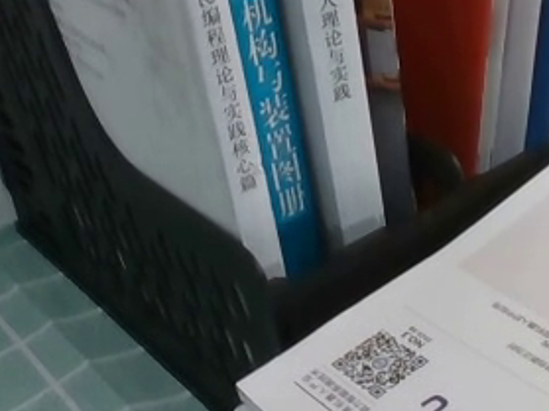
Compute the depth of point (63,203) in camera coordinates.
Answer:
535 mm.
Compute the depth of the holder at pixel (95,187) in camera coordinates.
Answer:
484 mm.
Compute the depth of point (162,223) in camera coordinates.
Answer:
430 mm.
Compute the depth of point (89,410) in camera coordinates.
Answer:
486 mm.
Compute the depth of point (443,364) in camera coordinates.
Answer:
346 mm.
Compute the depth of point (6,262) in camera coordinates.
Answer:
595 mm.
